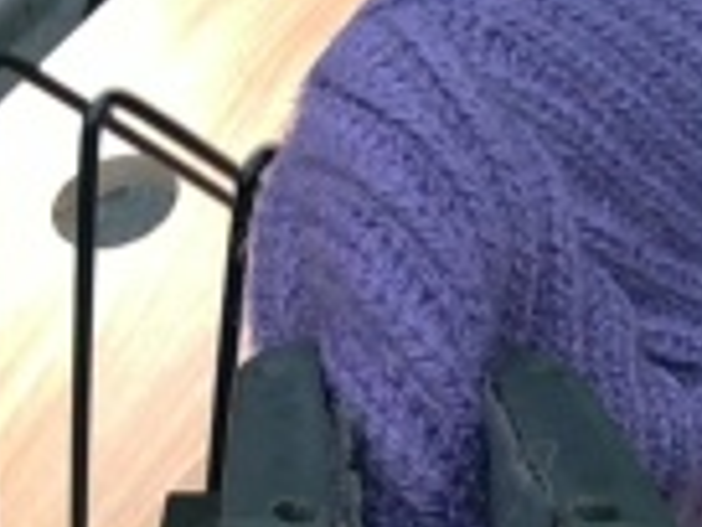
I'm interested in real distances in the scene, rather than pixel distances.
Kindly provide the distance between the point at [291, 90] and the point at [467, 219]. Roughly is fine. Spell it out. -> thirty-six centimetres
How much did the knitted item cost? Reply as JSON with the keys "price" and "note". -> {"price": null, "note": "The photo doesn't show what it cost."}
Which has the lower depth value, the knit at [611, 142] or the point at [549, 508]? -> the point at [549, 508]
Please report the distance between the lens and the point at [467, 219]. Roughly is fine. Spell it out. -> ten centimetres
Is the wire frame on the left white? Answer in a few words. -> No, it's black.
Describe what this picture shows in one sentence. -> A gripper's two dark fingers are at a purple ribbed knitted item, next to a black wire frame on a light wood-grain surface with a grey round disc in it.
